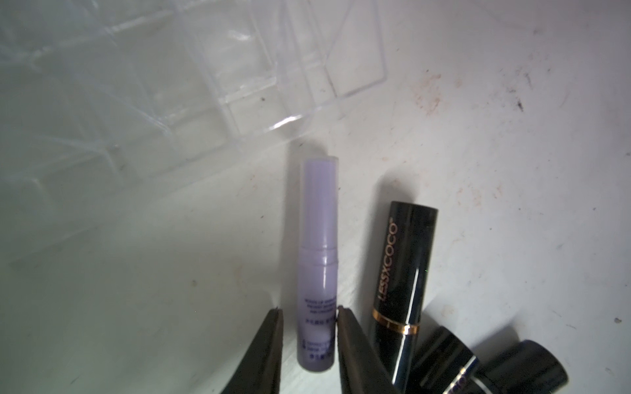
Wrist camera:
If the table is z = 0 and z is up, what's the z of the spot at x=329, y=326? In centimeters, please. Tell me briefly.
It's 1.6 centimeters up.
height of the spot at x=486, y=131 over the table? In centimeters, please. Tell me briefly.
Its height is 0.0 centimeters.
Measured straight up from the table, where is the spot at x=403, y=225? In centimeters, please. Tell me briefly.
Its height is 1.6 centimeters.
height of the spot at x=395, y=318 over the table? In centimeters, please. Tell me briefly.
It's 1.7 centimeters up.
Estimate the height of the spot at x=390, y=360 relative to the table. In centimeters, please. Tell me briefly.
Its height is 1.7 centimeters.
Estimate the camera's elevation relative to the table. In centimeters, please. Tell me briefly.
The camera is at 10.1 centimeters.
